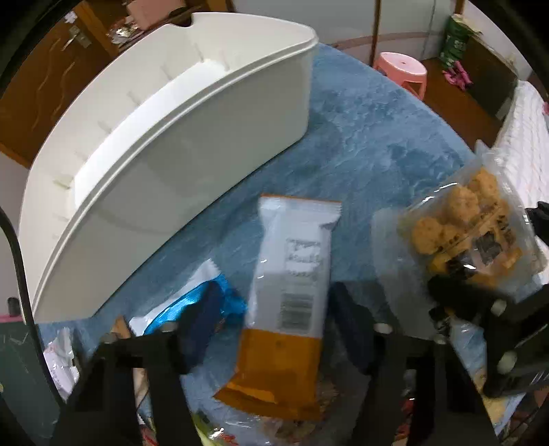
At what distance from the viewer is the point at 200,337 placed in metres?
0.082

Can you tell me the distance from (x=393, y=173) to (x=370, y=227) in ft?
0.147

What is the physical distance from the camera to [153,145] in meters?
0.078

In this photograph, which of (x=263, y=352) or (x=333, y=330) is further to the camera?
(x=333, y=330)

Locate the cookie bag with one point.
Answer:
[463, 223]

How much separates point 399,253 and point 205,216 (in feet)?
0.423

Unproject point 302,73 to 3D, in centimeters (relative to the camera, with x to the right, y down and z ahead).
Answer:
(1.6, -8.8, 9.1)

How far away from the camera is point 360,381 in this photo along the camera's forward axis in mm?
95

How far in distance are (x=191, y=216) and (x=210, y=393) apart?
4.88 inches

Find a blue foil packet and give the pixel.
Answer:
(178, 309)

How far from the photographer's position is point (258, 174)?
0.141 meters

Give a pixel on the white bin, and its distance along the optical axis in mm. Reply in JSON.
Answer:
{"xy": [172, 154], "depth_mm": 90}

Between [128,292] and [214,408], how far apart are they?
110 mm

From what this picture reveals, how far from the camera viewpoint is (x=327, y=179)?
131 mm

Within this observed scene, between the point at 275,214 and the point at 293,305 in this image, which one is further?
the point at 275,214

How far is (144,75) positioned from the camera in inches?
7.26

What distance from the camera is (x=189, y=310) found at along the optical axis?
85 mm

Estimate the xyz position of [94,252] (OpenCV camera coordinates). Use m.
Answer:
(-0.110, 0.012, 0.096)

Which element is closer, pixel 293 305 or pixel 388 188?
pixel 293 305

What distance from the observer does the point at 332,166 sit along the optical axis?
13.3 cm

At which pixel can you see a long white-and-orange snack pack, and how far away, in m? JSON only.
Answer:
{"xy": [292, 274], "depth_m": 0.099}
